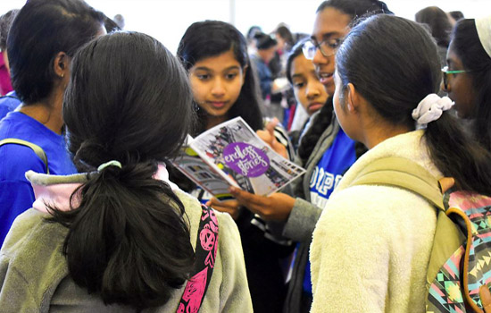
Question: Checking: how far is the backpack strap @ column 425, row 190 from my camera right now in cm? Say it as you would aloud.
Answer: one hundred forty-three centimetres

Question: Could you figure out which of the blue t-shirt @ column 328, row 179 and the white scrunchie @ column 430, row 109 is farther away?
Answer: the blue t-shirt

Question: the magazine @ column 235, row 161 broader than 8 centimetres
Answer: yep

